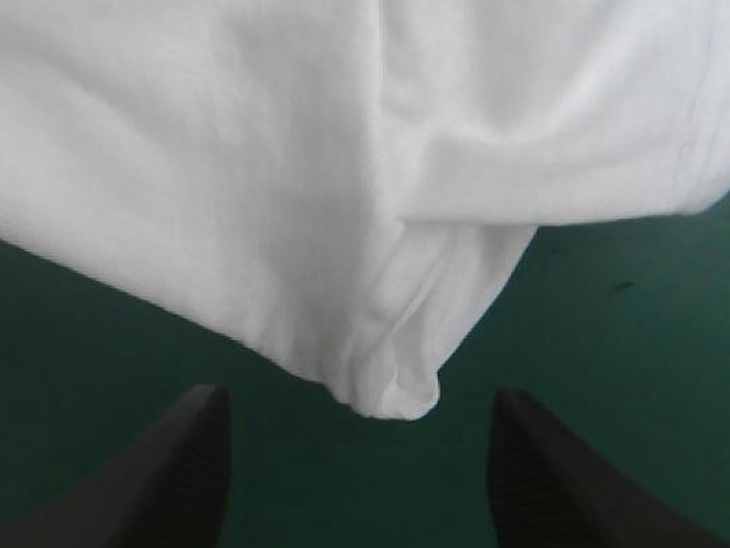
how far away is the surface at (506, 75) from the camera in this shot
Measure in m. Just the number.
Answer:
0.145
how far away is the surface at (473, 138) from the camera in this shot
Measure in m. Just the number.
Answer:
0.150
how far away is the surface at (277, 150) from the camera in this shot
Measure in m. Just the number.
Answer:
0.160
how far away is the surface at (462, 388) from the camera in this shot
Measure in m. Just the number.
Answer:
0.186
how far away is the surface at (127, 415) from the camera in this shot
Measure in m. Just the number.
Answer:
0.207
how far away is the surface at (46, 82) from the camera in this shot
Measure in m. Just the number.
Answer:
0.163
